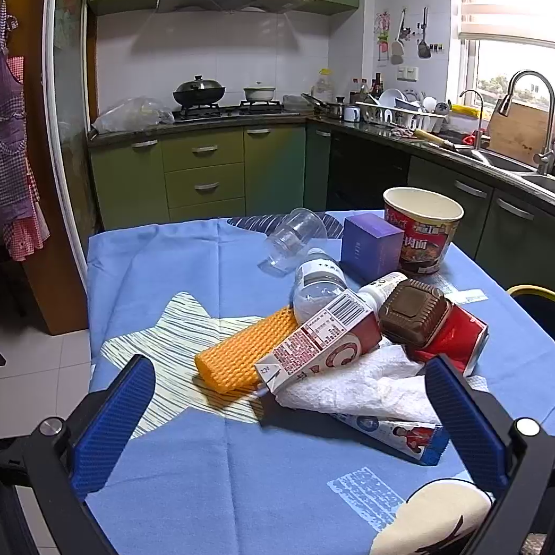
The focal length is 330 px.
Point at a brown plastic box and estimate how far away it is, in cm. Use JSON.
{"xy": [414, 314], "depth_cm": 31.9}
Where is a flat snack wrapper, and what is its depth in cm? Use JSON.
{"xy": [403, 436], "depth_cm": 24.1}
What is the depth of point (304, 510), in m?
0.20
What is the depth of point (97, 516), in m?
0.18
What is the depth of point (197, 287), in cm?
45.3
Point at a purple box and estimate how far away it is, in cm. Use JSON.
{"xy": [369, 244], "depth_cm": 45.5}
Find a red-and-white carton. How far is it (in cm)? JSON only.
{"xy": [318, 341], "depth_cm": 28.7}
